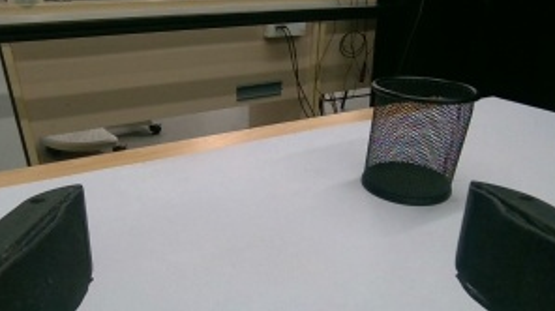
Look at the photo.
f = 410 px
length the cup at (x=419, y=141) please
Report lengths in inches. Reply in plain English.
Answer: Somewhere around 5.0in.
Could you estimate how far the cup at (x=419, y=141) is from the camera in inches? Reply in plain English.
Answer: Looks like 13.5in.
